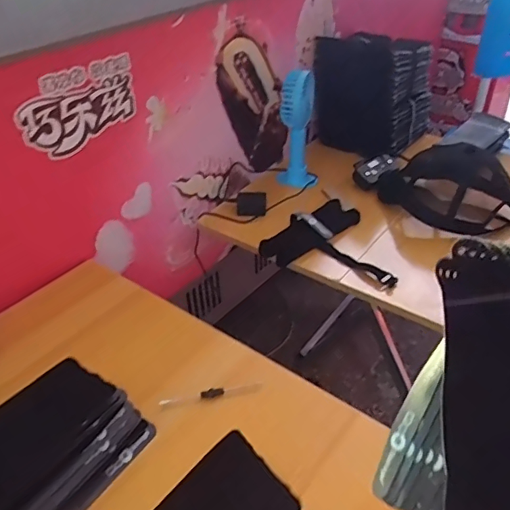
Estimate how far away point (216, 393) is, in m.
0.56
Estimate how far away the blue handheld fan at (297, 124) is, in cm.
95.5
